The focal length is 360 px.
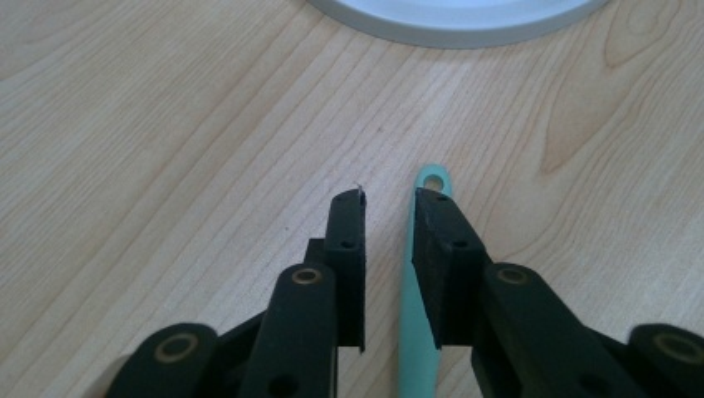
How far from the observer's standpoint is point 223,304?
14.3cm

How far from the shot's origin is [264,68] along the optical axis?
163 millimetres

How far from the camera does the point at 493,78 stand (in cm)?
15.5

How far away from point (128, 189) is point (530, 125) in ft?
0.570

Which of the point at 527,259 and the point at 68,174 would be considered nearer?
the point at 527,259

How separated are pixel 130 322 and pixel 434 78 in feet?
0.531

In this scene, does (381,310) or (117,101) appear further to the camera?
(117,101)

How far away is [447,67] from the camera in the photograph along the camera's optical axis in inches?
6.20

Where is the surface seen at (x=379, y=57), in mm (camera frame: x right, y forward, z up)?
(12, 161, 64)

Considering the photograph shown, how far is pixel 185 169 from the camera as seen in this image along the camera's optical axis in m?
0.156

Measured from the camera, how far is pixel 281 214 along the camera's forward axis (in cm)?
14.9

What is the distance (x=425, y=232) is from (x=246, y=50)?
0.128 meters

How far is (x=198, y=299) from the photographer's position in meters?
0.144

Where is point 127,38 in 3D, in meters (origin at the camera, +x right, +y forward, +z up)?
(-0.108, 0.172, 0.077)

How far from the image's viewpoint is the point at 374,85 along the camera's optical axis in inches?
6.22

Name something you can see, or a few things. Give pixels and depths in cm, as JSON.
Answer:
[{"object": "handle", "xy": [410, 330], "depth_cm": 13.2}]

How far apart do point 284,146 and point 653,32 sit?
0.166 meters

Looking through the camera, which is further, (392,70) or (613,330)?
(392,70)
